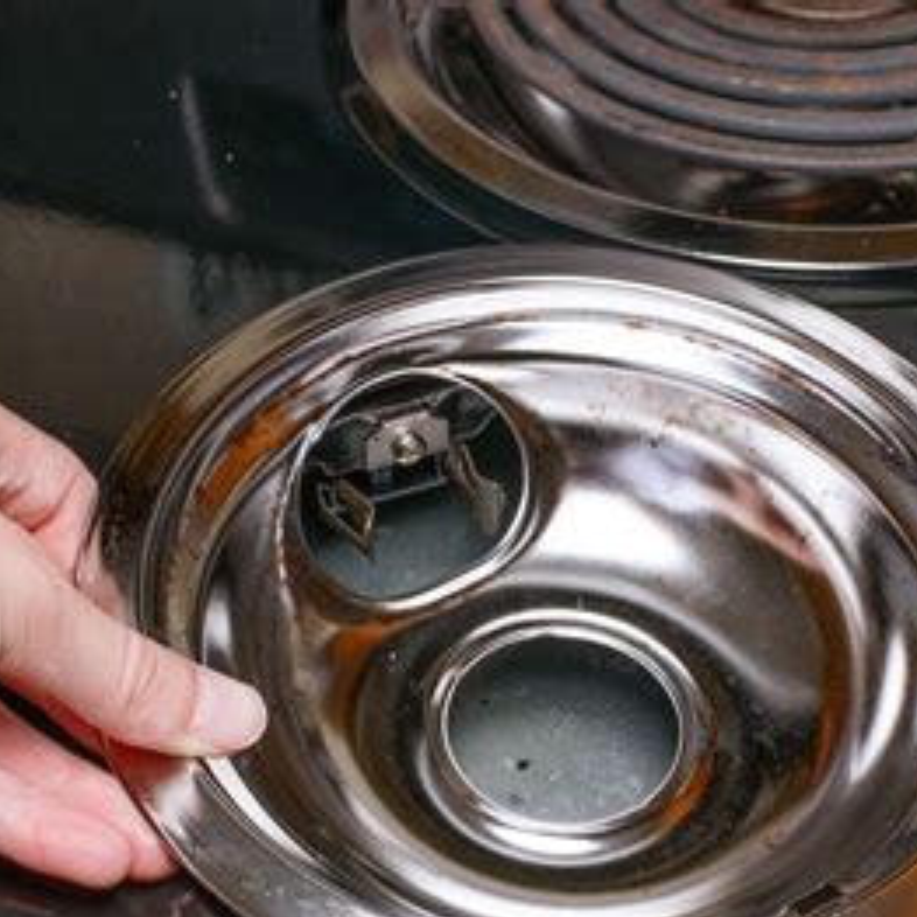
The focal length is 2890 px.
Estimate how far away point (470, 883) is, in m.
0.546
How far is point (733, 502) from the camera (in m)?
0.614
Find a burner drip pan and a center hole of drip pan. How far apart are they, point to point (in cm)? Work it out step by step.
Burner drip pan: pixel (593, 642), depth ≈ 60.5 cm
Center hole of drip pan: pixel (561, 733), depth ≈ 59.0 cm
Difference in the image plane ≈ 2.0 cm
Depth difference = 60.5 - 59.0 = 1.5 cm
Total distance = √(difference in the image plane² + depth difference²) = √(2.0² + 1.5²) = 2.5 cm
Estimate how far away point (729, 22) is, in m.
0.686
